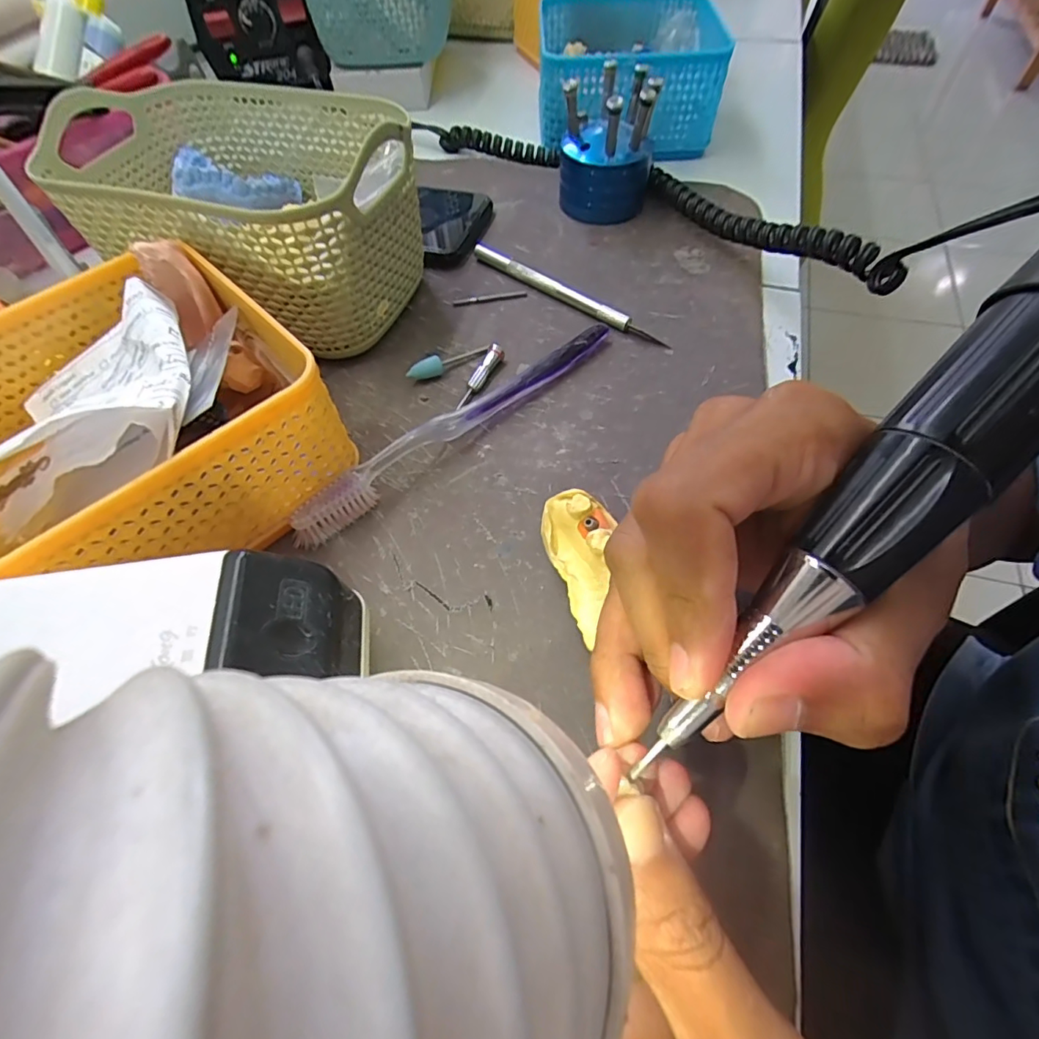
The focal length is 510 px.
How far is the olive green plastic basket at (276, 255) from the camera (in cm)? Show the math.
Edges: (49, 103), (423, 275)
Real span across the view ≈ 22.1 cm
Apparent span = √((423 - 49)² + (275 - 103)²) = 412 px
Distance = focal length × real span / apparent span = 510 × 22.1 / 412 = 27.4 cm
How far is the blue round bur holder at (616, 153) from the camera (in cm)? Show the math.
Edges: (615, 61), (593, 225)
Real span across the view ≈ 10.9 cm
Apparent span = √((615 - 593)² + (225 - 61)²) = 165 px
Distance = focal length × real span / apparent span = 510 × 10.9 / 165 = 33.7 cm
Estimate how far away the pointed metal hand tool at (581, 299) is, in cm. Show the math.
Edges: (474, 249), (669, 346)
Real span across the view ≈ 12.7 cm
Apparent span = √((669 - 474)² + (346 - 249)²) = 218 px
Distance = focal length × real span / apparent span = 510 × 12.7 / 218 = 29.7 cm
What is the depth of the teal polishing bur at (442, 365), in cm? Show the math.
Edges: (405, 375), (490, 346)
Real span across the view ≈ 4.7 cm
Apparent span = √((490 - 405)² + (375 - 346)²) = 90 px
Distance = focal length × real span / apparent span = 510 × 4.7 / 90 = 26.6 cm
